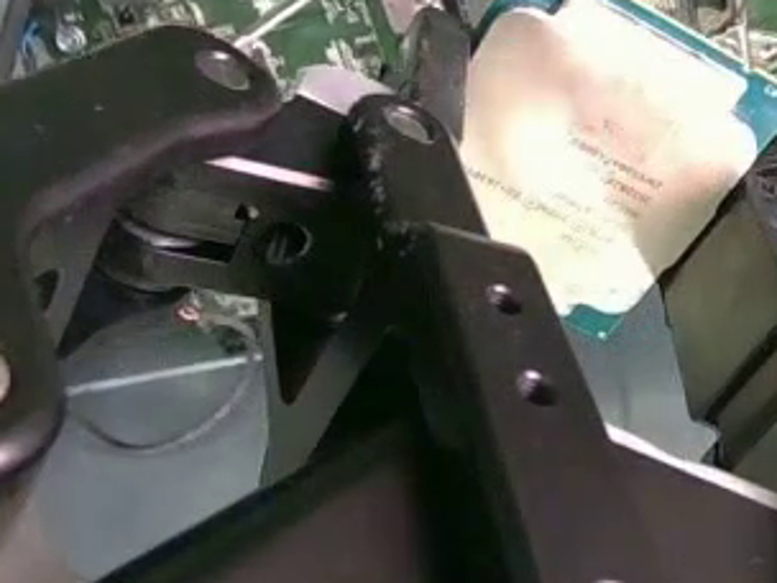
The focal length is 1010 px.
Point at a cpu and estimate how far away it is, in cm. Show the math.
Location: (604, 159)
Endpoints: (472, 64), (708, 221)
Size in the image = sqrt((708 - 472)^2 + (221 - 64)^2) = 283 px
Real size: about 4.2 cm
Distance = focal length * real size / size in the image = 1010 * 4.2 / 283 = 15.0 cm
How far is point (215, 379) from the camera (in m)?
0.325
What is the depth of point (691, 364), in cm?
14.0
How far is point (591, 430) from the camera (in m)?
0.077
